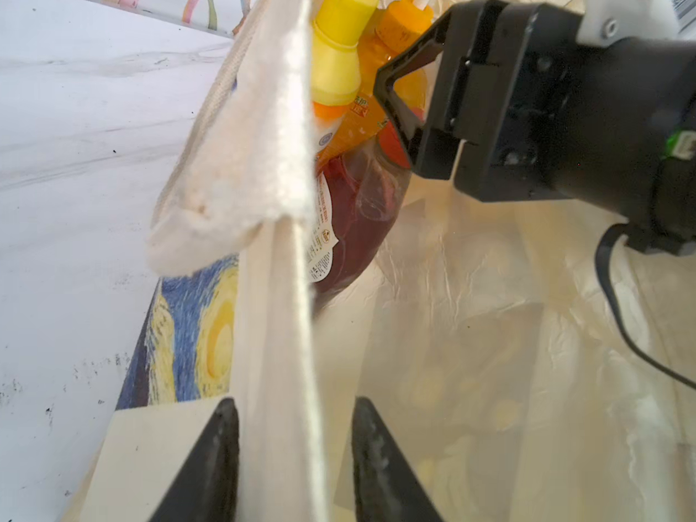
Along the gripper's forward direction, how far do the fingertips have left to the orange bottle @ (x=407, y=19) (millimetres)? 195 millimetres
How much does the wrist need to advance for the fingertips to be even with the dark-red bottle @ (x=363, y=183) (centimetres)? 15.2 centimetres
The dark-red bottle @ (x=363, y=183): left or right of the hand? right
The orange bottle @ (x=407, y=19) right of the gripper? yes
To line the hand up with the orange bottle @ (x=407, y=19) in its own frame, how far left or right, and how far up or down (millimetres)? right: 69 millimetres, up: 83 millimetres
